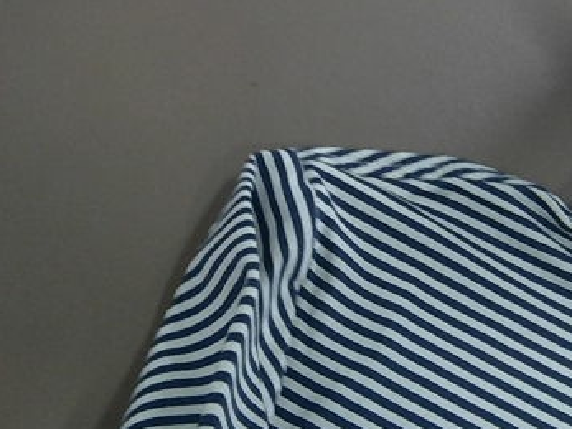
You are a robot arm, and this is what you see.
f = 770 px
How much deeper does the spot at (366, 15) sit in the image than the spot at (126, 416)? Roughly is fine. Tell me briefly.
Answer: The spot at (366, 15) sits 9 centimetres further back.
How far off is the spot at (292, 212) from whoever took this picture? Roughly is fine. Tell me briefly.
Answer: About 26 centimetres from the camera.
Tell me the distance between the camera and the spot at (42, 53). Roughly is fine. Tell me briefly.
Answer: Maybe 28 centimetres.
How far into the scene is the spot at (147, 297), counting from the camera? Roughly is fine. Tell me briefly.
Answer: About 25 centimetres from the camera.
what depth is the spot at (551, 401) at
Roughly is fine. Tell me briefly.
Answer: Maybe 27 centimetres.
